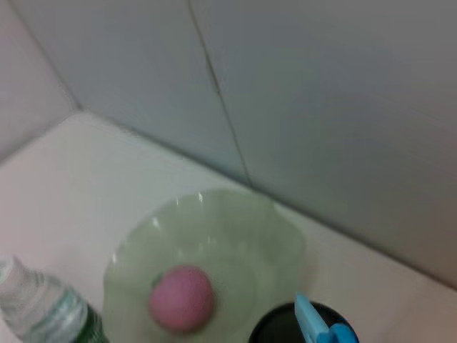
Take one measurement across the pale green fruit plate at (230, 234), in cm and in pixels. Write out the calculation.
True size: about 20.2 cm
Edge pixels: (108, 266), (300, 266)
Apparent size = 300 - 108 = 192 px
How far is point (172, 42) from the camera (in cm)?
46.2
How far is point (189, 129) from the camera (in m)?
0.582
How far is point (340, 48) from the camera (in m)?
0.324
